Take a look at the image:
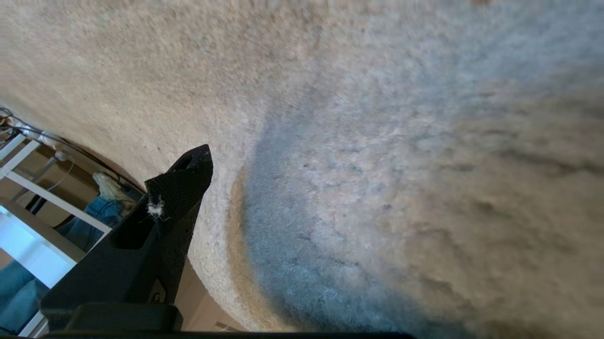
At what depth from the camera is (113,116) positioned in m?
0.324

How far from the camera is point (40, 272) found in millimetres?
1040

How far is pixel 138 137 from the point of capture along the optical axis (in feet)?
1.124

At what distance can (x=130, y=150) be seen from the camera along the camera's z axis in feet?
1.410

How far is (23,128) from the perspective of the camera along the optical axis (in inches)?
37.11

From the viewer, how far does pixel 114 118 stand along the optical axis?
0.330 m
